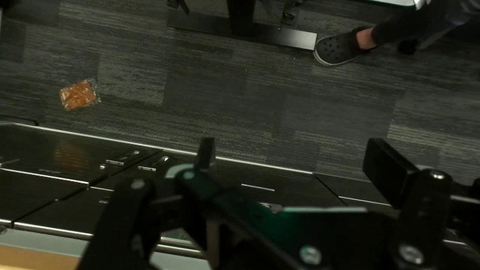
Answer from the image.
1. What's the z-distance of the orange packet from the camera?
a. 0.82 m
b. 1.35 m
c. 0.49 m
b
2. Can you measure the dark perforated clog near (335, 48) to the orange packet near (78, 95)?
a. 1.24 m
b. 0.66 m
c. 0.19 m
d. 0.35 m
a
3. Does a 0.051 m opening suffice to grasp the orange packet across its width?
a. Yes
b. No
b
4. From this vantage point, how far off is the dark perforated clog?
a. 2.41 m
b. 1.24 m
c. 4.67 m
d. 0.64 m
b
5. Estimate the actual length of the orange packet.
a. 0.37 m
b. 0.18 m
b
